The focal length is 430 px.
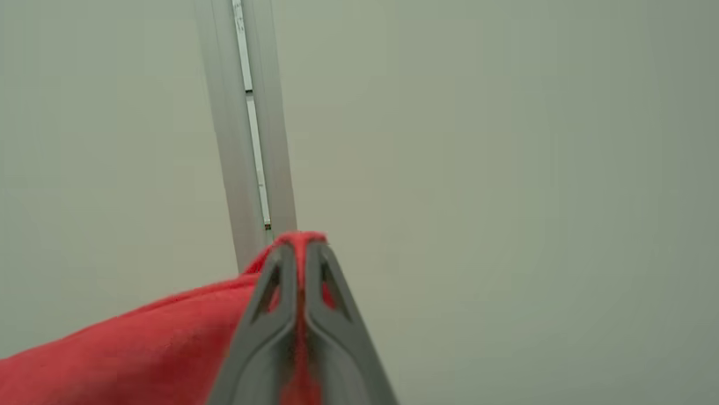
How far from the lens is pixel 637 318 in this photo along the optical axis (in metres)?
0.531

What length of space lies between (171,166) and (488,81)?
35.2 cm

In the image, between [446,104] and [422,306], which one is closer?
[446,104]

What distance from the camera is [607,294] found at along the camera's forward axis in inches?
20.65

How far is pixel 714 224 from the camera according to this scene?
19.96 inches

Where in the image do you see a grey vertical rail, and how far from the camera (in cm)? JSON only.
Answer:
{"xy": [243, 82], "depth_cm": 46.6}

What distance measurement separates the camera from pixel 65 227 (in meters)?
0.491

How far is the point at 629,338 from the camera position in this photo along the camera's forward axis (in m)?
0.537

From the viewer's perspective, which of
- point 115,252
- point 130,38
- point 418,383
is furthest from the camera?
point 418,383

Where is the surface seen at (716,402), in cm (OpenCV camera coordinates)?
(41.7, 23.6, 55.8)

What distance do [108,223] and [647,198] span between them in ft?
1.964

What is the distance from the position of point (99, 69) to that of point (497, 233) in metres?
0.477

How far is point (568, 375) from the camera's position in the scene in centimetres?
54.9

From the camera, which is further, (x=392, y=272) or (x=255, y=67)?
(x=392, y=272)

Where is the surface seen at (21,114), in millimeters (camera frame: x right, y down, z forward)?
(-397, -107, 459)

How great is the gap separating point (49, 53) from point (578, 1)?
552 millimetres

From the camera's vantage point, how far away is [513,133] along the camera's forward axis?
48.2 cm

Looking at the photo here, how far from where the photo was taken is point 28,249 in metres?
0.496
